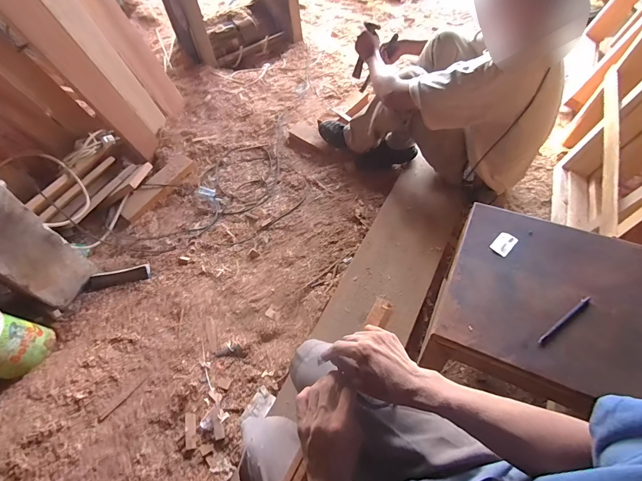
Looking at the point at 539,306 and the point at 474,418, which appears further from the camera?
the point at 539,306

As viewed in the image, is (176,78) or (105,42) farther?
(176,78)

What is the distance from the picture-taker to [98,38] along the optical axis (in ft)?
4.18

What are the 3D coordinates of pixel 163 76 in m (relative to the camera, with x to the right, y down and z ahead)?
(-0.761, -0.793, 1.630)

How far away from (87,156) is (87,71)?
313 mm

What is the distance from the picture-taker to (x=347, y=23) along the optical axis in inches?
93.71

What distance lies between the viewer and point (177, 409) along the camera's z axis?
0.99 metres

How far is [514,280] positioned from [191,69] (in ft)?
6.53

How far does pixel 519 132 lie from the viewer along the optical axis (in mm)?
1106

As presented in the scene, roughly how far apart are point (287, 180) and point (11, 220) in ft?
3.13

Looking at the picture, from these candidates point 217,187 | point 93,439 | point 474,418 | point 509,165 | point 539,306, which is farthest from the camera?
point 217,187

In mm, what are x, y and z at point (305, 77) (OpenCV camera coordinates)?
(-92, -977, 2020)

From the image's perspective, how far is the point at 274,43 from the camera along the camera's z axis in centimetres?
220.2

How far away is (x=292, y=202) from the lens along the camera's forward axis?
1457 mm

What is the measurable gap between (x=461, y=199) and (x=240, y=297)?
93.9 centimetres

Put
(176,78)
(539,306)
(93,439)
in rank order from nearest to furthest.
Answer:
(539,306), (93,439), (176,78)

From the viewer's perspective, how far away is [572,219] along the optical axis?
1268mm

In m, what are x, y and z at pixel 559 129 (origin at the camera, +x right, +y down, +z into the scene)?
(1.205, -0.559, 1.702)

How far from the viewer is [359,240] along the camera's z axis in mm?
1309

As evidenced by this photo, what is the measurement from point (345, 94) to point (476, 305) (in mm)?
1518

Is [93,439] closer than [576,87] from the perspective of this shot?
Yes

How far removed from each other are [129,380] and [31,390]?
27.0 centimetres

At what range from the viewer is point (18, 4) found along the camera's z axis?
1029mm
